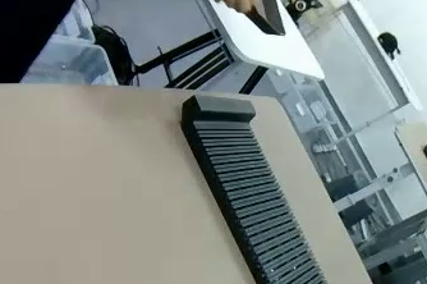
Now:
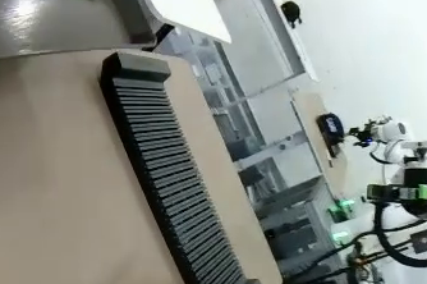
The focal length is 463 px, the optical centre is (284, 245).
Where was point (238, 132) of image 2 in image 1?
[348, 167]
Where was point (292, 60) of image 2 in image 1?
[395, 92]
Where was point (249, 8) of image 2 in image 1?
[348, 42]
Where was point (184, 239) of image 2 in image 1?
[274, 277]
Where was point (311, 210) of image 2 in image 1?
[423, 242]
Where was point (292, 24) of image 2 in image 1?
[391, 56]
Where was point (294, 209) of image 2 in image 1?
[408, 241]
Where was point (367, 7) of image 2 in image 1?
out of view
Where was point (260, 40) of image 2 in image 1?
[362, 74]
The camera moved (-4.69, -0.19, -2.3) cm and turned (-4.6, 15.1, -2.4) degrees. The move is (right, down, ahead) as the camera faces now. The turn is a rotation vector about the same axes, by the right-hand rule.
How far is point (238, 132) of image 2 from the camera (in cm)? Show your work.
Same point in image 1: (348, 167)
Lens distortion: small
Without the rotation = (348, 167) rotated by (4.6, -15.1, 2.4) degrees = (229, 128)
Shift in x = 229 - 238 = -9 px, too small to triangulate
Depth: about 398.0 cm
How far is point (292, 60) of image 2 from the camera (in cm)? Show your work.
Same point in image 1: (395, 92)
Lens distortion: too large to triangulate
Depth: about 354.0 cm
